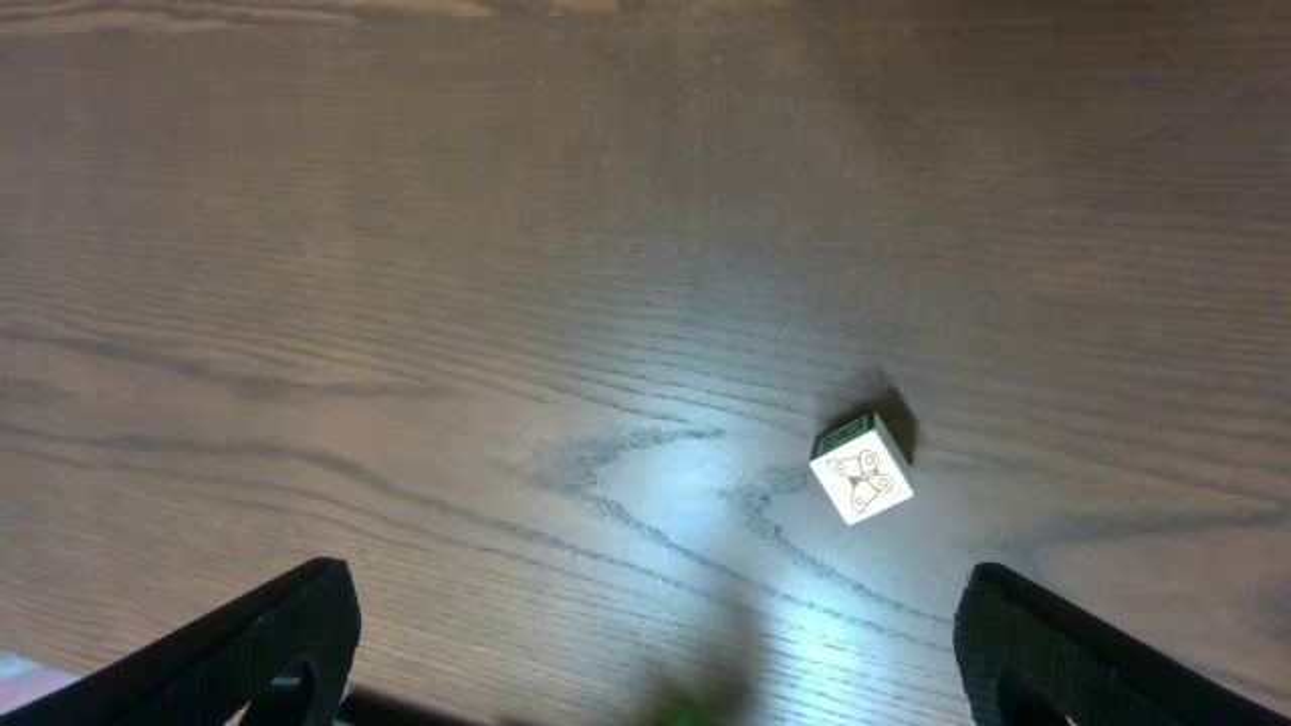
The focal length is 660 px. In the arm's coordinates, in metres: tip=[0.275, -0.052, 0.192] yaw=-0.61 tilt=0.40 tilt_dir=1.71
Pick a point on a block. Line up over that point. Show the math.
Block: at (858, 462)
Going straight down, the gripper lands at: (777, 366)
Error right in the image: about 0.035 m
Error up in the image: about -0.031 m
Image right, in the arm's axes = (cos(yaw), sin(yaw)) = (cos(-0.61), sin(-0.61)) = (0.820, -0.573)
Image up, in the arm's axes = (-sin(yaw), cos(yaw)) = (0.573, 0.820)
Move = error right * image right + error up * image up = 0.035 * (0.820, -0.573) + (-0.031) * (0.573, 0.820) = (0.011, -0.045) m
Goal = tip + move = (0.275, -0.052) + (0.011, -0.045) = (0.286, -0.097) m
Distance to move = sqrt(0.011^2 + (-0.045)^2) = 0.046 m
Lined up before moving (within 0.02 m)? 0.046 >= 0.02, so no
